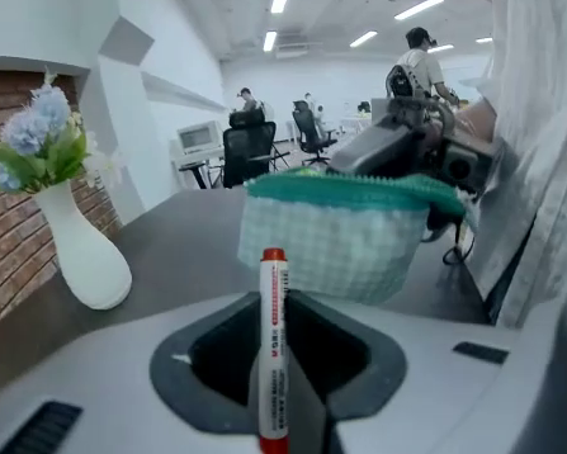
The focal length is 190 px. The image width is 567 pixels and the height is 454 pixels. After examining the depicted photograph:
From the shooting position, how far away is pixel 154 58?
105.0 centimetres

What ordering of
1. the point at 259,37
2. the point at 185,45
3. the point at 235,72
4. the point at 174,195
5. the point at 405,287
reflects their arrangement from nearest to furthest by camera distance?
the point at 405,287 → the point at 174,195 → the point at 185,45 → the point at 259,37 → the point at 235,72

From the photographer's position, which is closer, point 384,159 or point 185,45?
point 384,159

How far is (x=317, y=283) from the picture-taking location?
0.13 meters

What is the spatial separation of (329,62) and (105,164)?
6.15 metres

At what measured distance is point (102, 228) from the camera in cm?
77.6

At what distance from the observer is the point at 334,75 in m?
4.33

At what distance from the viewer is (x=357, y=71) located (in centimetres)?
428.3

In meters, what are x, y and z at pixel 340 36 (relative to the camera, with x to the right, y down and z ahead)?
(1.621, -4.997, 3.538)

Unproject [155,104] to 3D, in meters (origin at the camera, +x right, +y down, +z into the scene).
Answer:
(-1.251, -1.166, 1.405)

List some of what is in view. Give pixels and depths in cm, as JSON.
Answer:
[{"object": "red-tipped marker pen", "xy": [273, 346], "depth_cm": 10.8}]

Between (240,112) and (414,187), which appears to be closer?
(414,187)

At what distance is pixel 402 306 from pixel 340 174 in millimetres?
197

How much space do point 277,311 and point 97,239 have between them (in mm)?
301

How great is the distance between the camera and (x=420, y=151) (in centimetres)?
14.5

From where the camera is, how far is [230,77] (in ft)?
14.39

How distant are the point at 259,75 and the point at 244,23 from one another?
1.69m

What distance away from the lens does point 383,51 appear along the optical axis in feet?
12.81
